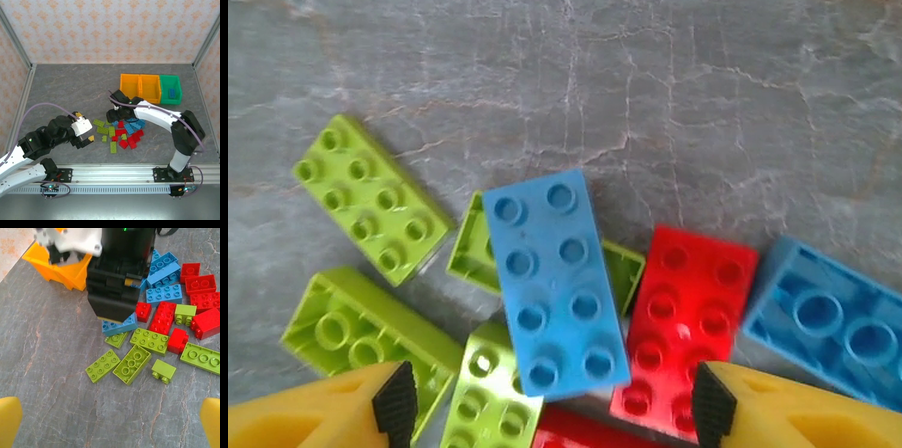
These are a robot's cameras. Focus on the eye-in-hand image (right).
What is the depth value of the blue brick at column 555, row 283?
Approximately 5.4 inches
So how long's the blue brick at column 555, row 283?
Approximately 2.5 inches
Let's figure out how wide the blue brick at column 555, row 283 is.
Approximately 1.2 inches
